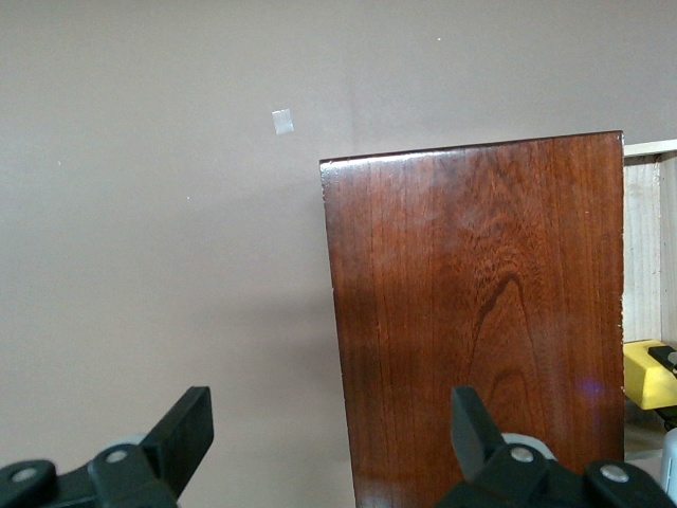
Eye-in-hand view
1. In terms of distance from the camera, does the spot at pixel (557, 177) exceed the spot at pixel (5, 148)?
No.
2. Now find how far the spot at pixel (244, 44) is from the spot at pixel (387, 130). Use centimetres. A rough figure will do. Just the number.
22
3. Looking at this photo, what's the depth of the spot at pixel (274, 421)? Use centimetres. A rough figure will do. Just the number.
61
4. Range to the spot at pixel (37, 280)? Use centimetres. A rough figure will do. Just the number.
59
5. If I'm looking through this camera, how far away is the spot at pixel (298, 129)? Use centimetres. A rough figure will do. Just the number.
55
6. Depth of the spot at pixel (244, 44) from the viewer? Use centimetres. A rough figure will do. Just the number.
53
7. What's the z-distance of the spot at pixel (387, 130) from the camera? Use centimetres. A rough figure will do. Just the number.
54
